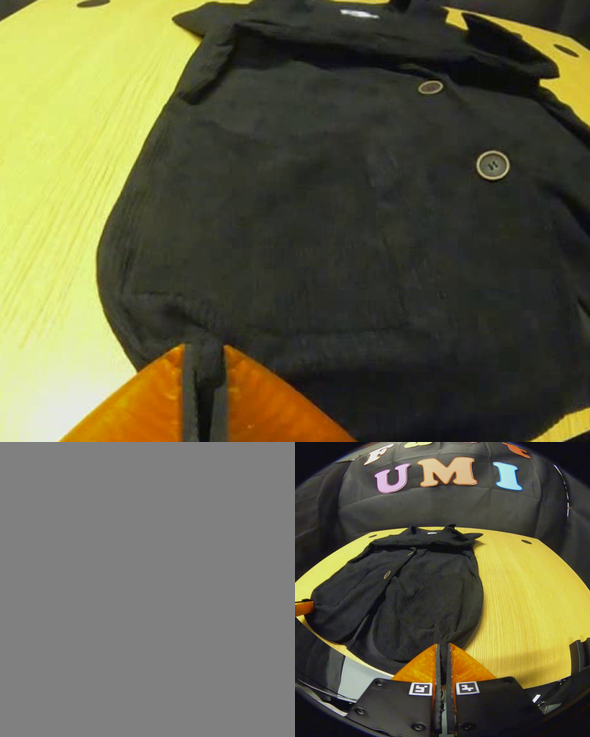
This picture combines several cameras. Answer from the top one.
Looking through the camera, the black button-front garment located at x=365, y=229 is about 21 centimetres away.
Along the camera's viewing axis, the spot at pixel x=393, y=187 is 23 centimetres out.
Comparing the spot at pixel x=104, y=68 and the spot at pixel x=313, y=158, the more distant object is the spot at pixel x=104, y=68.
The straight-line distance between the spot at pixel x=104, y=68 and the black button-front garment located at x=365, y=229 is 28 centimetres.
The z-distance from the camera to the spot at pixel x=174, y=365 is 12 centimetres.
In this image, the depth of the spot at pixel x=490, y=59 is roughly 32 centimetres.
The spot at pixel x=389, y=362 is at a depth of 15 centimetres.
